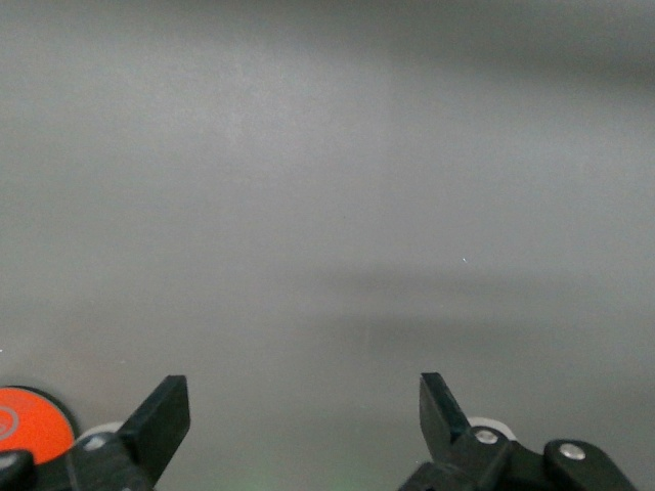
The surface at column 94, row 206 is how far from the camera?
A: 0.574 m B: 0.376 m
=> A
Does the surface at column 197, row 462 appear deeper in the image than the surface at column 203, row 67?
A: No B: Yes
=> B
When you look at this picture and think about how far things are from the camera, which would you say is nearer, the surface at column 250, row 108 or the surface at column 551, row 395?
A: the surface at column 250, row 108 B: the surface at column 551, row 395
=> A
From this vantage point, how far off is the surface at column 575, row 109?
A: 0.799 m B: 0.559 m C: 1.143 m D: 0.391 m
=> B
Can you tell how far the surface at column 459, row 45 is from the camera?
A: 1.441 m B: 0.541 m C: 0.883 m D: 2.352 m
=> B
how far is it the surface at column 551, row 395 to the surface at column 250, row 108
A: 0.646 m B: 0.343 m C: 1.219 m
=> A
how far is the surface at column 94, row 206 from the surface at column 203, row 67 in real life
A: 0.142 m B: 0.254 m
=> B
